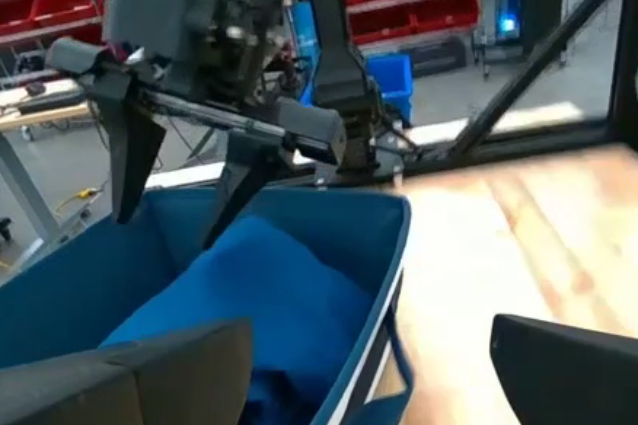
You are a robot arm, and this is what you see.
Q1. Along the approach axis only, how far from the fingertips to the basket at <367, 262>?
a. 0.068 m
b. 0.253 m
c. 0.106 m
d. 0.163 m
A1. b

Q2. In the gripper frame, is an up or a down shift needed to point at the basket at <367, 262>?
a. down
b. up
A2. a

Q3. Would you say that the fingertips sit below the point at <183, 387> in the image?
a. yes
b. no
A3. b

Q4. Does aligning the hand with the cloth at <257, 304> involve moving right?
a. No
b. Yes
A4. a

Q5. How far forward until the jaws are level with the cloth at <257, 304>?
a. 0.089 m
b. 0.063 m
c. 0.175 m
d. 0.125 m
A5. c

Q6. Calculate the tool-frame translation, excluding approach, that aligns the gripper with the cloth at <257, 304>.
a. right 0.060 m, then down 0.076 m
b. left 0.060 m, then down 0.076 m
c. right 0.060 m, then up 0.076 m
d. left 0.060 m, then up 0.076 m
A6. b

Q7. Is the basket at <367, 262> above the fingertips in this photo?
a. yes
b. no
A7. a

